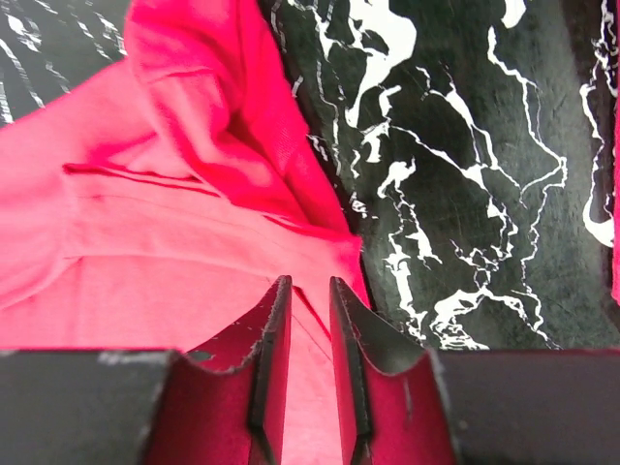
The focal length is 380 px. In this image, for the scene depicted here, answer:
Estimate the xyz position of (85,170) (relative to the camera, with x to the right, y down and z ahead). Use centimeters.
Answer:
(-12.2, -3.5, 20.1)

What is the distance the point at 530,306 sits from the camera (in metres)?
0.192

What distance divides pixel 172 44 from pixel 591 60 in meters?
0.163

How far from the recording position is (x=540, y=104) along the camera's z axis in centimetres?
15.7

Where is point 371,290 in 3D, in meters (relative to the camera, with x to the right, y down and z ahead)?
(0.032, 0.030, 0.212)

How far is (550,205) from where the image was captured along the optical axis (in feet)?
0.561

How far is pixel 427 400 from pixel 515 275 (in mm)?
172

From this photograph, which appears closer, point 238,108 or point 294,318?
point 238,108

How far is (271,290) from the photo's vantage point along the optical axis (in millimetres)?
129

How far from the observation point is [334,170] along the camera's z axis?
19.0 centimetres

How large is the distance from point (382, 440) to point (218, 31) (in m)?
0.159

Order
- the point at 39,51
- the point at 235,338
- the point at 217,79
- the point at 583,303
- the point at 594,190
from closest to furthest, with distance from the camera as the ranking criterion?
the point at 235,338, the point at 217,79, the point at 594,190, the point at 583,303, the point at 39,51

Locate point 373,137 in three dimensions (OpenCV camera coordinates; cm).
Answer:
(2.8, -4.7, 17.9)

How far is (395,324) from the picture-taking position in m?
0.216

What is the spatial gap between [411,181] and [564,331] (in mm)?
111

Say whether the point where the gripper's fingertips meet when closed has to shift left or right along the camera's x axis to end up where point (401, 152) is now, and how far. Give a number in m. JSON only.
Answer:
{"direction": "right", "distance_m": 0.043}

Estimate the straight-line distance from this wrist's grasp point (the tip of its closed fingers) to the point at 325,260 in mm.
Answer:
44

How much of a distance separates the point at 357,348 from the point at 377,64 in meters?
0.133

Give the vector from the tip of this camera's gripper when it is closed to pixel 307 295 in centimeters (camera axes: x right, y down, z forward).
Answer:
(-0.2, 1.3, 6.0)

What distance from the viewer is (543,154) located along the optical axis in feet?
0.537

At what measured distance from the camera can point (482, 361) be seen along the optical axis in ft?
0.111

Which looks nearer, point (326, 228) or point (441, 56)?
point (441, 56)

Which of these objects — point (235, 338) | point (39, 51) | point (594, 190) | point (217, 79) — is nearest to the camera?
point (235, 338)

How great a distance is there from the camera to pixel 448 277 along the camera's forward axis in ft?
0.647

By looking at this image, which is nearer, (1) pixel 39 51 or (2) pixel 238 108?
(2) pixel 238 108

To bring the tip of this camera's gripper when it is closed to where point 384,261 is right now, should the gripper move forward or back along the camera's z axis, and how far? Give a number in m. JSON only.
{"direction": "forward", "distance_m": 0.053}

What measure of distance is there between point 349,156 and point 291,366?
14.1cm
